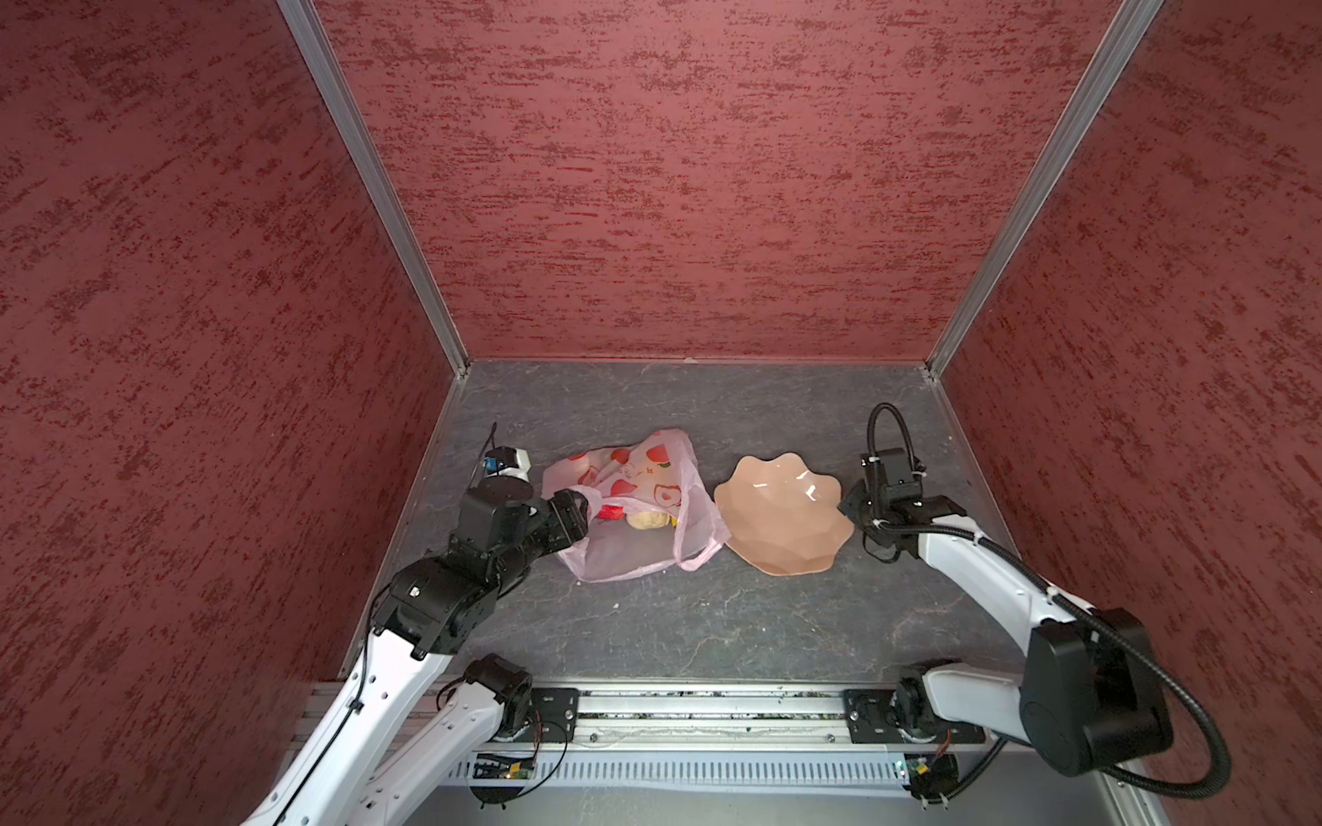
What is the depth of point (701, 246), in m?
1.01
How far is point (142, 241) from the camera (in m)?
0.52
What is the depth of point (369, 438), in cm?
91.2
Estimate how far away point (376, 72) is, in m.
0.79
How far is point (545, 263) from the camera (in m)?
1.05
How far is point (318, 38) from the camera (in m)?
0.74
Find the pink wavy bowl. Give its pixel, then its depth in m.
(781, 515), 0.973 m
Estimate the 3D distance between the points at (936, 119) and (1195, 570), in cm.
76.0
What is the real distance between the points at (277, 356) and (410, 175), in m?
0.42
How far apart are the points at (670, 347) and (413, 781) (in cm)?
94.3
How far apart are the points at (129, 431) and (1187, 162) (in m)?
1.30
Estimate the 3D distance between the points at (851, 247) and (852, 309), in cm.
17.2
